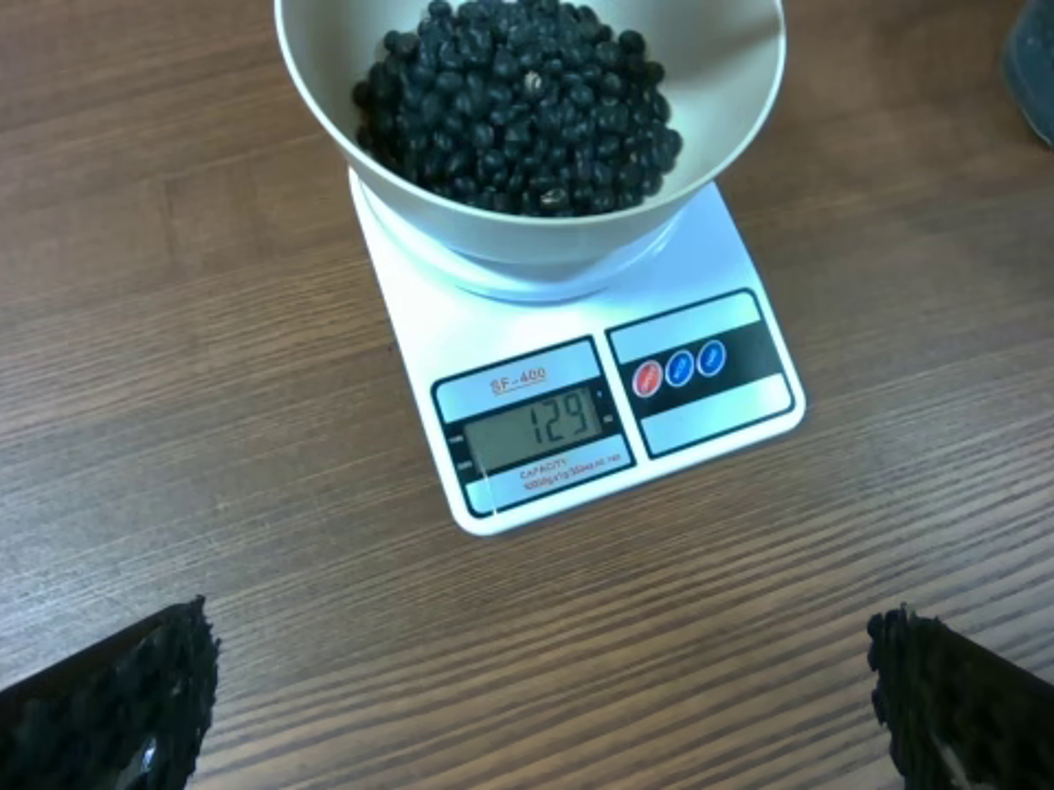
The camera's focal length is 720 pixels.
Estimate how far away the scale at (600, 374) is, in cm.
30.3
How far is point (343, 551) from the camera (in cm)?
27.6
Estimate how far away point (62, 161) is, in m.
0.310
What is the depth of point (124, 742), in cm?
7.8
